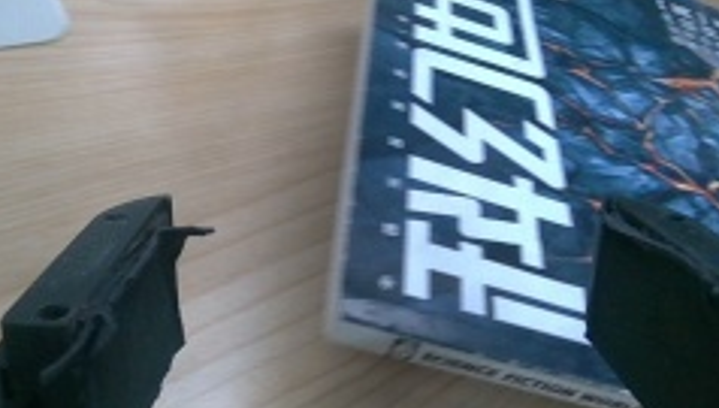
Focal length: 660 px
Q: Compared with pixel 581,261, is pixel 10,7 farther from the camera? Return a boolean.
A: true
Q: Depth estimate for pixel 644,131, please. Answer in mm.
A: 197 mm
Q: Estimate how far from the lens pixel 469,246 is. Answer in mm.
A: 142 mm
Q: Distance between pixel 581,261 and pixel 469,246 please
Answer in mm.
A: 25 mm
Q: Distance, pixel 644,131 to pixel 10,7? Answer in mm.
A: 206 mm
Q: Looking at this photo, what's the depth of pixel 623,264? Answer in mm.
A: 92 mm
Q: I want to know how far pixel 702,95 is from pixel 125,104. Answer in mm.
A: 188 mm
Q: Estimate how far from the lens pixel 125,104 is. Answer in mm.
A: 204 mm
